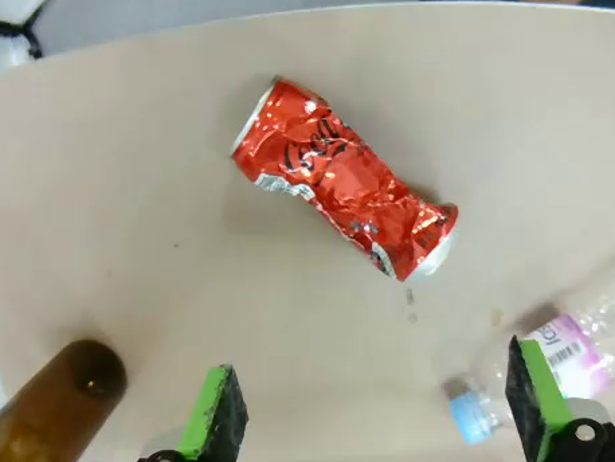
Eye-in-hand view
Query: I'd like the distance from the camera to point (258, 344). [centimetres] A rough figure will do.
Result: 30
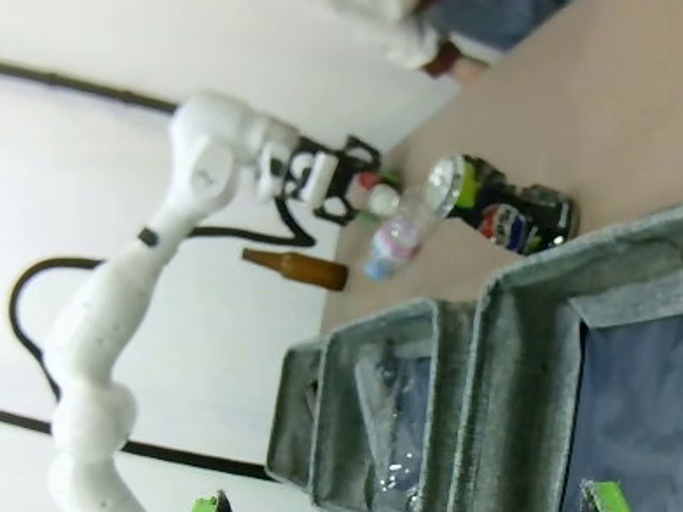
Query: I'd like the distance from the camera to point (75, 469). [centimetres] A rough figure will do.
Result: 76
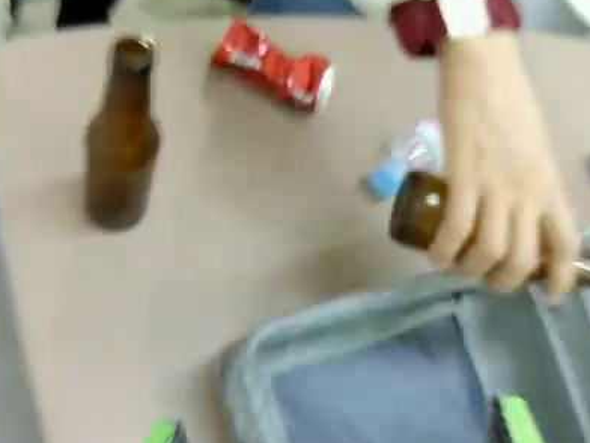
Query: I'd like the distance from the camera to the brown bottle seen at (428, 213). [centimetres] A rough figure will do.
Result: 34
